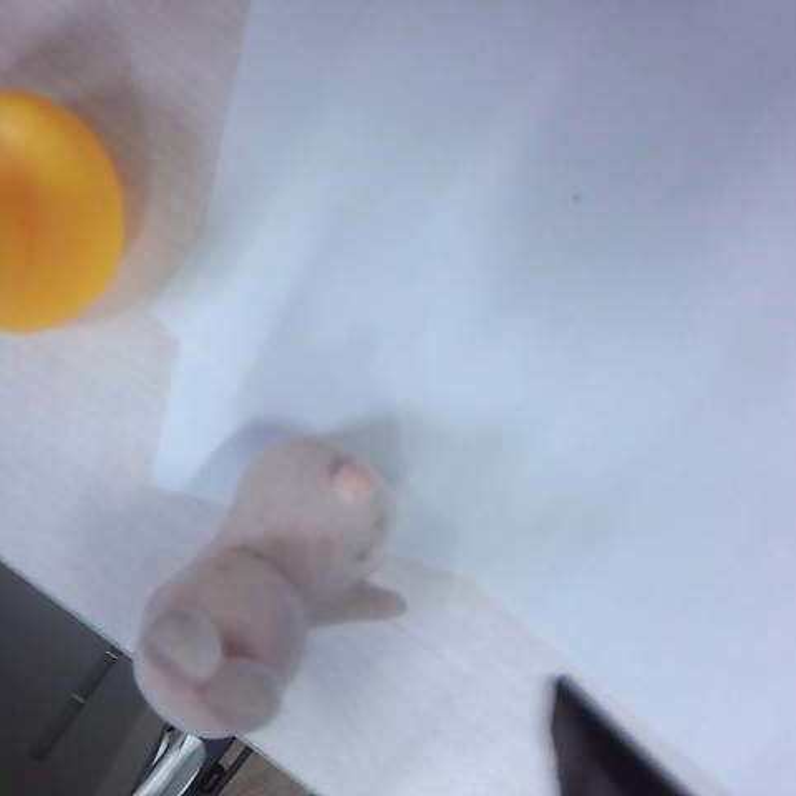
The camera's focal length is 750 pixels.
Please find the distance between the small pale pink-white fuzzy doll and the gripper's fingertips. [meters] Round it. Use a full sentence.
The gap from the gripper tips to the small pale pink-white fuzzy doll is around 0.04 m.
